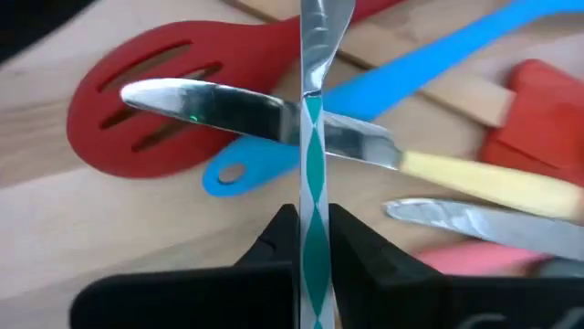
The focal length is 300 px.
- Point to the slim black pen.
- Not in view.
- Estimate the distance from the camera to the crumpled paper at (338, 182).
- Not in the image.
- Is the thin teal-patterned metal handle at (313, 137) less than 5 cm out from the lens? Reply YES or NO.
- NO.
